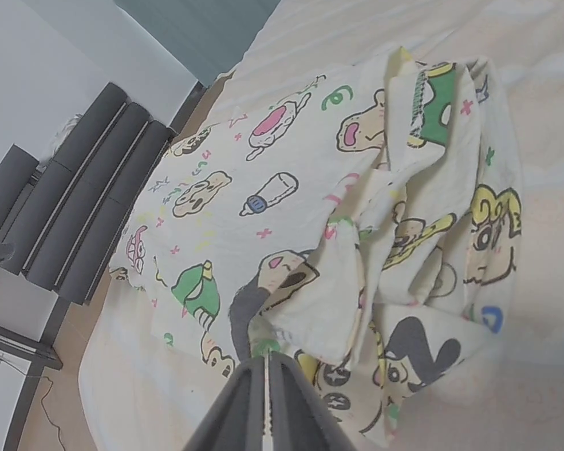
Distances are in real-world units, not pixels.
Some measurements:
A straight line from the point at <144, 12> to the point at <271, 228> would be 206.9 cm long.
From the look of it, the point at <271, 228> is 14.7 cm from the camera.
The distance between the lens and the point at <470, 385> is 9.5 cm.
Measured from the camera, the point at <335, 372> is 10.6 cm away.
